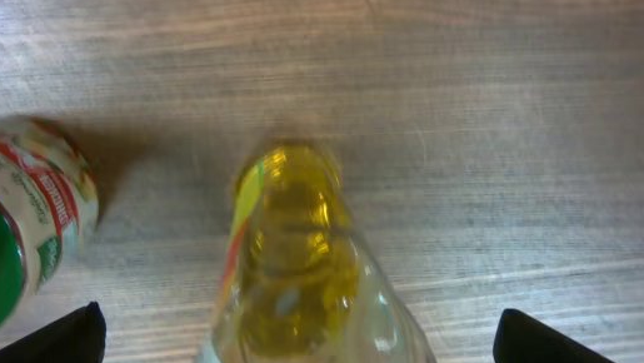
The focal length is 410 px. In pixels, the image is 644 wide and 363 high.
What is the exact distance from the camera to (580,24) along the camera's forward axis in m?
0.178

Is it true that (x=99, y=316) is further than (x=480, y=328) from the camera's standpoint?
No

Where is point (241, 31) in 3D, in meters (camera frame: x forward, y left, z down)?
(0.163, 0.033, -0.061)

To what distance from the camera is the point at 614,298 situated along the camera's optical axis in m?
0.223

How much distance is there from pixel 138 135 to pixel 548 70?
18.1cm

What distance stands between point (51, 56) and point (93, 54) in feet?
0.054

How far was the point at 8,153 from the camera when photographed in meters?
0.127

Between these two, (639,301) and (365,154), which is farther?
(639,301)

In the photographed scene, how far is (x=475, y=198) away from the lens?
19.6 cm

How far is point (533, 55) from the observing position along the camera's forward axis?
17.9cm

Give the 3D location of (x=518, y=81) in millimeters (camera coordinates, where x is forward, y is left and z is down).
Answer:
(182, -86, -44)

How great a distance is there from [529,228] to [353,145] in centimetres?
9.9

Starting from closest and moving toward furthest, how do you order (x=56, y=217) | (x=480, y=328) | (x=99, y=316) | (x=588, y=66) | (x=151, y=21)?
(x=99, y=316)
(x=56, y=217)
(x=151, y=21)
(x=588, y=66)
(x=480, y=328)

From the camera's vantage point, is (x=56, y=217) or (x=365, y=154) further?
(x=365, y=154)

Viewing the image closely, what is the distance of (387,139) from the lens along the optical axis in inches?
7.20

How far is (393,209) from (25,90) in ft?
0.548

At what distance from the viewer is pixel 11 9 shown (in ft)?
0.491

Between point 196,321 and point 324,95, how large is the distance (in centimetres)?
12.6

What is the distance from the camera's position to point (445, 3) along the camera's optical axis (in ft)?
0.553

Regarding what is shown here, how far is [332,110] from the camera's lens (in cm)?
17.6

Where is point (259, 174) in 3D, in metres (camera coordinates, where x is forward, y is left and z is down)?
(0.175, 0.027, -0.003)

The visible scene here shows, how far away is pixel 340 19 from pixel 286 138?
54 millimetres

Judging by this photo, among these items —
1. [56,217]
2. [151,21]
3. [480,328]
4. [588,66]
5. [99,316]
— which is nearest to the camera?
[99,316]
